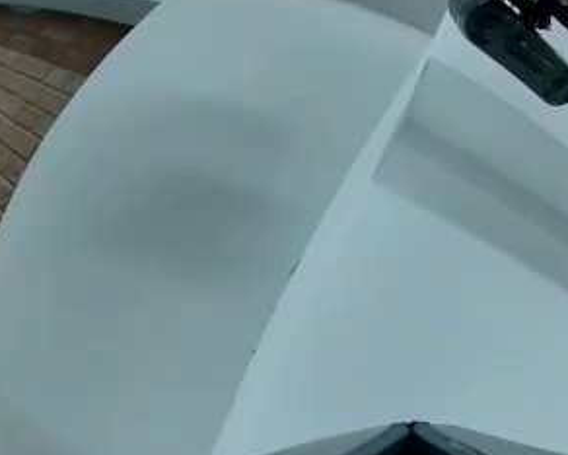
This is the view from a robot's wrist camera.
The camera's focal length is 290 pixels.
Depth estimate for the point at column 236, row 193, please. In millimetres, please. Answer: The depth is 308 mm.
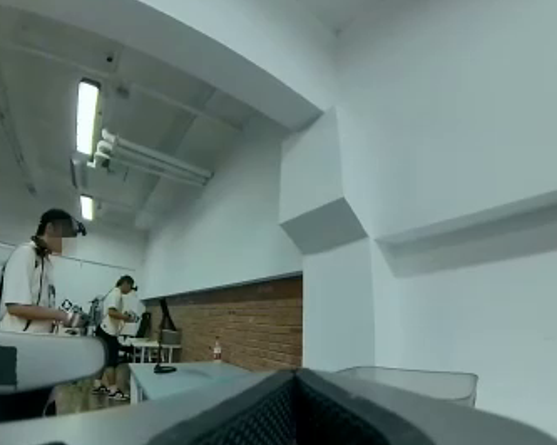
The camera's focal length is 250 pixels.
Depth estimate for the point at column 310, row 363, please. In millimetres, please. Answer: The depth is 1018 mm.
